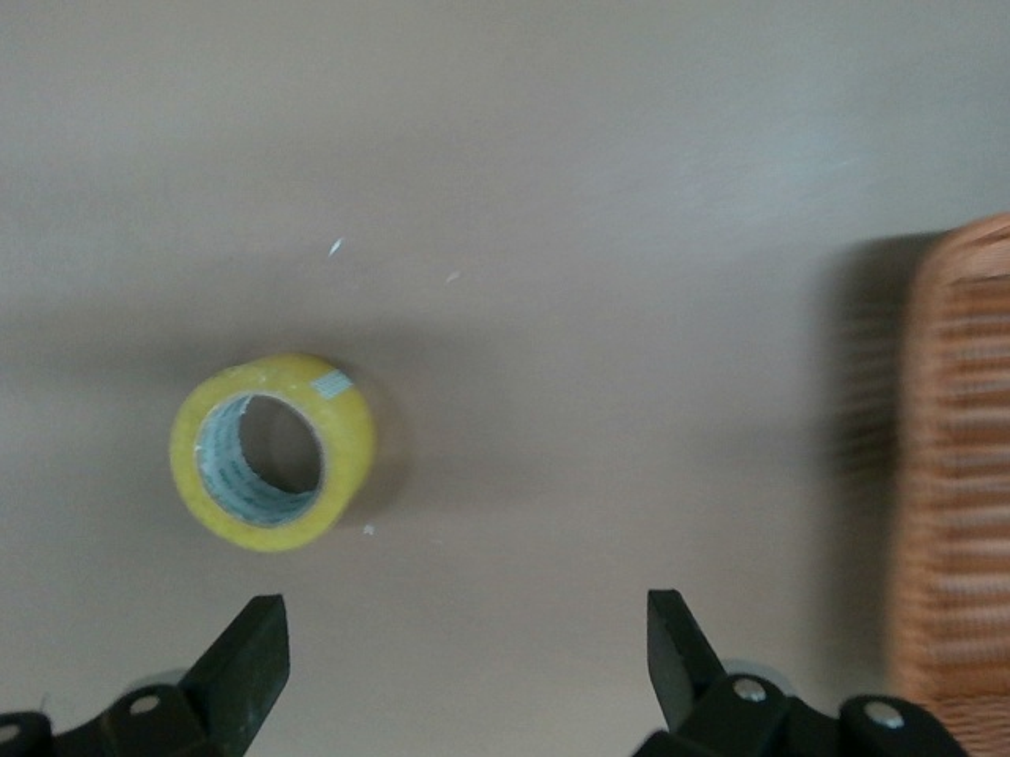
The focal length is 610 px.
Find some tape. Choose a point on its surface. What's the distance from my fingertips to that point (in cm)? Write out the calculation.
Where the fingertips would meet: at (468, 603), depth ≈ 16.4 cm
Tape: at (269, 519), depth ≈ 34.6 cm
Ahead = object depth - fingertip depth = 34.6 - 16.4 = 18.2 cm
Right of the fingertips ≈ -12.6 cm
Down from the fingertips ≈ 1.9 cm
Total distance = √(ahead² + right² + down²) = √(18.2² + (-12.6)² + 1.9²) = 22.2 cm
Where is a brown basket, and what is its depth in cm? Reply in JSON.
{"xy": [949, 639], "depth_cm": 37.2}
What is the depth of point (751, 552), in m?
0.378
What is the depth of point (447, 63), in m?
0.339
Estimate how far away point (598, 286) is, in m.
0.357
